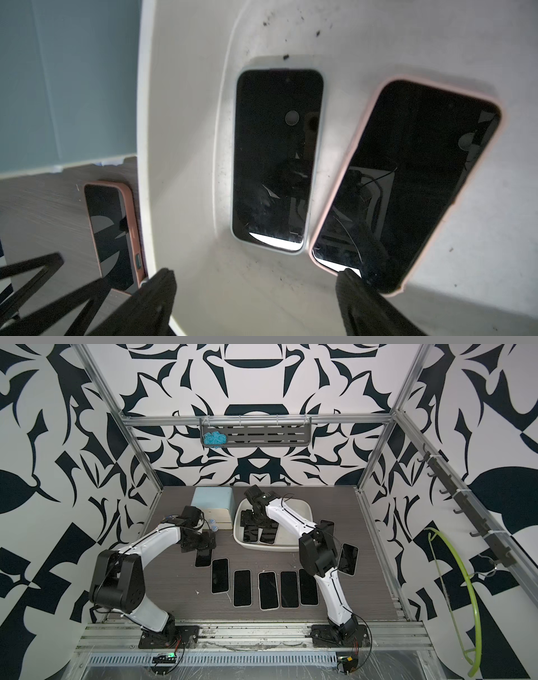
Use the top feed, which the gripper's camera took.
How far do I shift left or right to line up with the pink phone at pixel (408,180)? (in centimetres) Close to 10.5 cm right.
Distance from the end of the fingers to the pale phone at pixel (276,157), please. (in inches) That's about 3.6 in.
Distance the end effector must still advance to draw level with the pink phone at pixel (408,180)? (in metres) That'd be 0.057 m.
